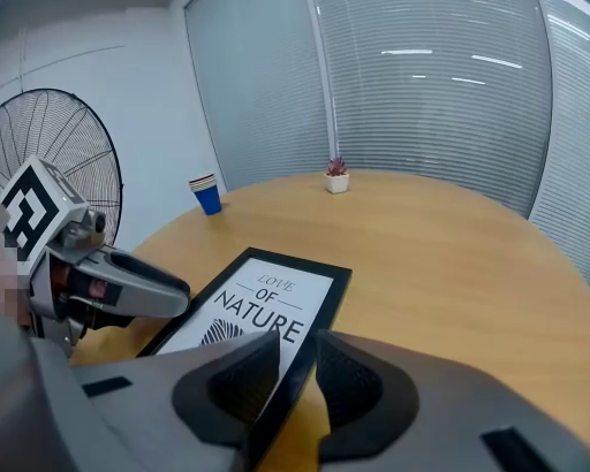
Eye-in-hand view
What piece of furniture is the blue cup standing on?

A wooden table

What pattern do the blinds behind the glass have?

Thin horizontal lines

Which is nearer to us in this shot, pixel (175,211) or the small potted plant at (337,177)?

the small potted plant at (337,177)

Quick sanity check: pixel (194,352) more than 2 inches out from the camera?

yep

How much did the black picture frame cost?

Can't tell from the photo

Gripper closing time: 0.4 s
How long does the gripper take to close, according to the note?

0.4 s

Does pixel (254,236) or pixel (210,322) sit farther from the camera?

pixel (254,236)

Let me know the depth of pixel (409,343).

4.6 inches

